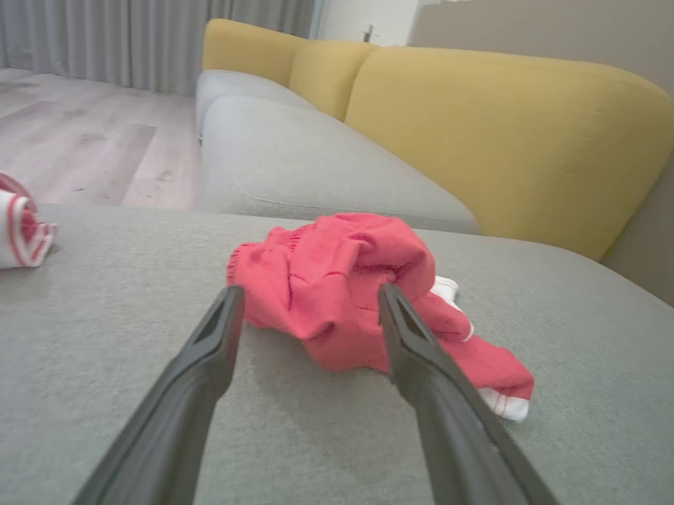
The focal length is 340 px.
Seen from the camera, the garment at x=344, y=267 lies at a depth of 0.17 m.
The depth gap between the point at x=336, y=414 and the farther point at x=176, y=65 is 2.88 m.
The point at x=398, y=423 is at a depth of 0.19 m.
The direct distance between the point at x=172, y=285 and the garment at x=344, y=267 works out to 0.15 m.
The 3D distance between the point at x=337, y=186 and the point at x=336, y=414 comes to 0.51 m.
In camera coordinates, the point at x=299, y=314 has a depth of 0.17 m.
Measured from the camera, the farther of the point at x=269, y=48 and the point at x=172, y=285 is the point at x=269, y=48.
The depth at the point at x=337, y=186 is 0.65 m.
